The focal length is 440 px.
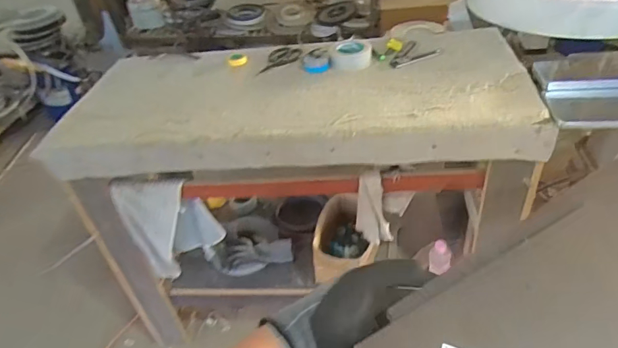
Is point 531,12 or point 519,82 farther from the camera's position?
point 531,12

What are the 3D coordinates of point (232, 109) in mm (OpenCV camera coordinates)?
(-195, -163, 1111)

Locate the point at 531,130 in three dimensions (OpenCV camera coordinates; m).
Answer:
(0.475, -0.092, 0.936)

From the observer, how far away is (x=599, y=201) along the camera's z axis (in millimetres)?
481

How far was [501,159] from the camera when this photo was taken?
99.3 centimetres

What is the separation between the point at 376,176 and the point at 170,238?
596 millimetres

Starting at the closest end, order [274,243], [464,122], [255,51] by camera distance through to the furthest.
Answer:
[464,122] → [255,51] → [274,243]

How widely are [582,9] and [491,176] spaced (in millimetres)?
622

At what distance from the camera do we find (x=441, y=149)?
3.247 feet

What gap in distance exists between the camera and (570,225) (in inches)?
18.33

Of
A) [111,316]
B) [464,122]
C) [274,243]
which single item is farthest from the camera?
[111,316]

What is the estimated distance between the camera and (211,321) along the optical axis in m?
1.677

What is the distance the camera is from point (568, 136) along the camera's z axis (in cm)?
133.4

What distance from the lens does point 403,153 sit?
3.300ft

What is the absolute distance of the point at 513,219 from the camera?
1053 mm

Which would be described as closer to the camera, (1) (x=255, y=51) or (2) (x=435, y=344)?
(2) (x=435, y=344)

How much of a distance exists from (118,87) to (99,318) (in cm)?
121.0

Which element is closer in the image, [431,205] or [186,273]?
[186,273]

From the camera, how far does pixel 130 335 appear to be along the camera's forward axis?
5.267 ft

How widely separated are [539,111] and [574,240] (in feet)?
1.863

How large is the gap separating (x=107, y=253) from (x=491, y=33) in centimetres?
131.7

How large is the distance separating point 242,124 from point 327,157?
217 millimetres

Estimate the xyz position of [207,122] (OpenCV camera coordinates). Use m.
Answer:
(-0.252, -0.128, 1.085)
